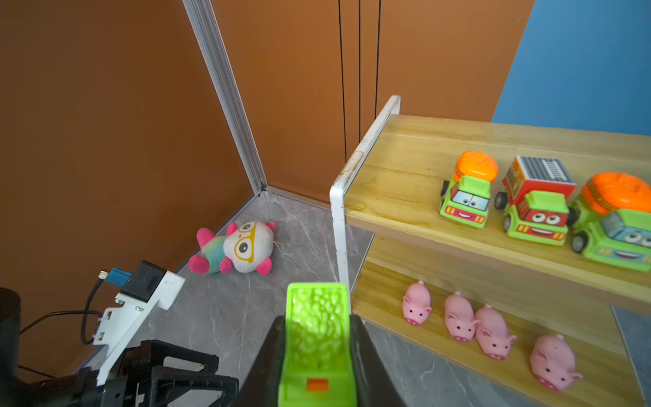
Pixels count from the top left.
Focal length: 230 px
the spot at 482,252 range from camera = 15.7 centimetres.
nearer to lens (the spot at 585,173 / the spot at 423,136) = The spot at 585,173.
farther from lens, the spot at 443,304 or the spot at 498,162 = The spot at 443,304.
